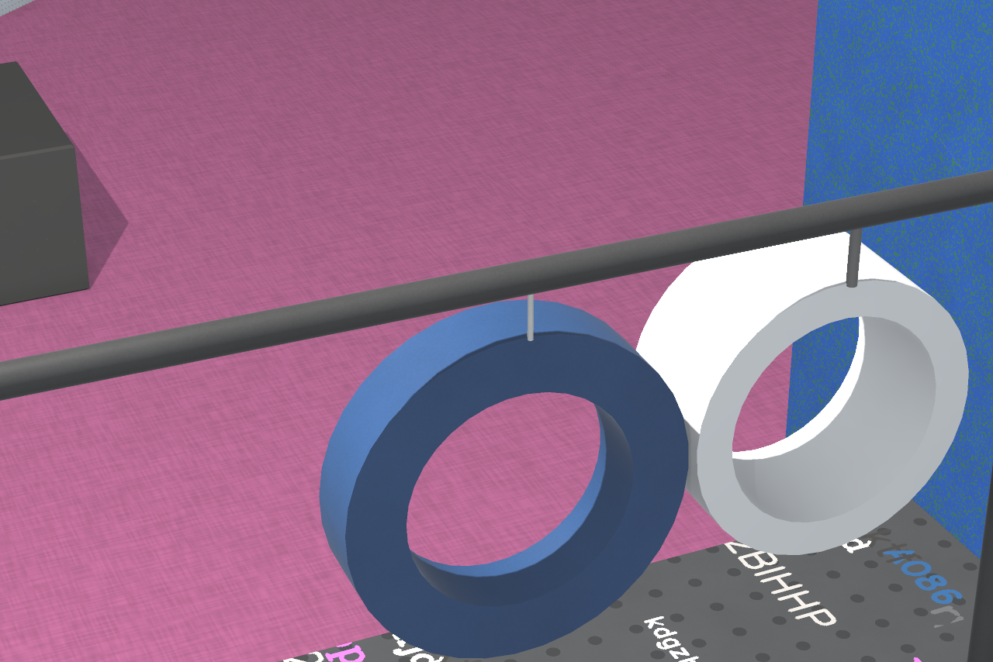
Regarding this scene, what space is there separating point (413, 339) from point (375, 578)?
74 millimetres

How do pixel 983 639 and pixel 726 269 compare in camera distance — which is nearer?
pixel 726 269

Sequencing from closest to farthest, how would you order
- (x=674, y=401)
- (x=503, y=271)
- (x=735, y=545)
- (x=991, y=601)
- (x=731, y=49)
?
(x=503, y=271), (x=674, y=401), (x=991, y=601), (x=735, y=545), (x=731, y=49)

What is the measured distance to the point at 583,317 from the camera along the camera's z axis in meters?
0.652

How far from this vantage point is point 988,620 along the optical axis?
756 millimetres

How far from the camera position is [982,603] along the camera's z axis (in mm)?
754

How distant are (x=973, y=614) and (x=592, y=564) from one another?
6.54 inches

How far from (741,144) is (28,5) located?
5.256 feet

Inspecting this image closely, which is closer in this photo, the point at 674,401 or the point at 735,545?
the point at 674,401

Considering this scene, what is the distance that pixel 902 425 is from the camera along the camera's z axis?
0.719 meters

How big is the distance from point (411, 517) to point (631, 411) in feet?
6.998

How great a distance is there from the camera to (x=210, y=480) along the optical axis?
2.848 metres

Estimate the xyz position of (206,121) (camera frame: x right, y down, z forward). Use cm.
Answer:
(-53.4, -38.7, 392.4)

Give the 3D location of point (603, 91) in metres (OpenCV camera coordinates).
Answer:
(0.203, -0.457, 4.050)

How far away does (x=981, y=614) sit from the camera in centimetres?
75.6

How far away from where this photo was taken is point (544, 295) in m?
3.315

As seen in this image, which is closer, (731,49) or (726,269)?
(726,269)

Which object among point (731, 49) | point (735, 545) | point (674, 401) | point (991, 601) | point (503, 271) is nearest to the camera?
point (503, 271)

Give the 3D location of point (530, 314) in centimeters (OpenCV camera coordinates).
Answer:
(1.0, -0.5, 62.2)

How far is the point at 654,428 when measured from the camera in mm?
661

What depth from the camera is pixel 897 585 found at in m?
1.014

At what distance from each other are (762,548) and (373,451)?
5.97 inches

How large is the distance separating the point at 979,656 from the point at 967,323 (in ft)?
5.501
